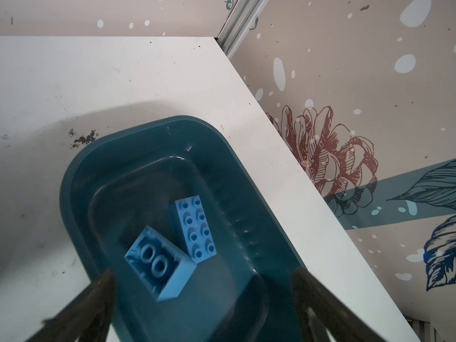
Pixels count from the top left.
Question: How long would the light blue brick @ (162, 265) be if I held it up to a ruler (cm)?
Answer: 5.5 centimetres

